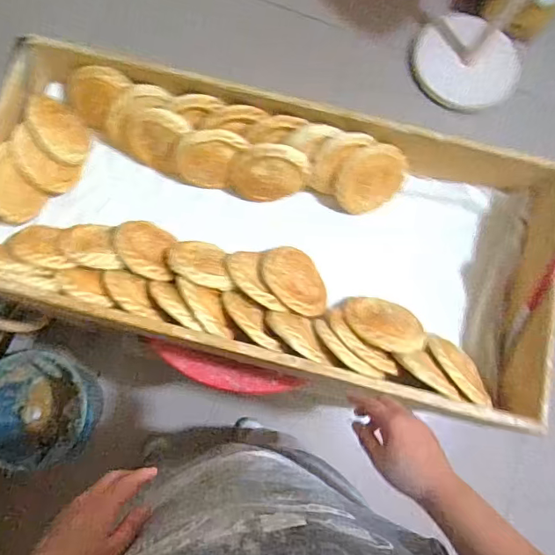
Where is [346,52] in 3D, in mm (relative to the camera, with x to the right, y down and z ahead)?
(269, -882, 1906)

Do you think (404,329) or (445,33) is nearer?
(404,329)

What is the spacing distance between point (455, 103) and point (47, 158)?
139.5cm

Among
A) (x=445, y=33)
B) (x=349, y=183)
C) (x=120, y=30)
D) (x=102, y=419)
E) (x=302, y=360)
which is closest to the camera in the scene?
(x=302, y=360)

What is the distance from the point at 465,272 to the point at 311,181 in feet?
1.092

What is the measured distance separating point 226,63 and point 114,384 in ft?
4.698

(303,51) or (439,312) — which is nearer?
(439,312)

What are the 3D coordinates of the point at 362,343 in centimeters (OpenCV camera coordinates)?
(12.7, 9.8, 75.4)

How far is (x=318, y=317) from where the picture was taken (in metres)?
0.805

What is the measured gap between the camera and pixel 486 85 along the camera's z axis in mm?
1600

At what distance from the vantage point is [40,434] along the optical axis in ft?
4.127

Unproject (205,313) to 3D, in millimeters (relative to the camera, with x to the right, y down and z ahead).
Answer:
(-108, 53, 724)

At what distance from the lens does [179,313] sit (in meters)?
0.717

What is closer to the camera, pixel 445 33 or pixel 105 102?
pixel 105 102

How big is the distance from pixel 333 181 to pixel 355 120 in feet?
0.343

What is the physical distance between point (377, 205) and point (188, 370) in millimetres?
447

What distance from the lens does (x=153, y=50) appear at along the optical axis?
2.032m

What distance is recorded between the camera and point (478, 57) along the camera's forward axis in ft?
5.191

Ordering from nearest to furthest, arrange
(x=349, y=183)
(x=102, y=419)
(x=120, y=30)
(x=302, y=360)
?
(x=302, y=360), (x=349, y=183), (x=102, y=419), (x=120, y=30)

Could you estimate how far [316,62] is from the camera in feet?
6.497

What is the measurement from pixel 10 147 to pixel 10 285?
24.0 centimetres

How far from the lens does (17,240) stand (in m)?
0.758

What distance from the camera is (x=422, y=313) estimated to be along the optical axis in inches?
37.11
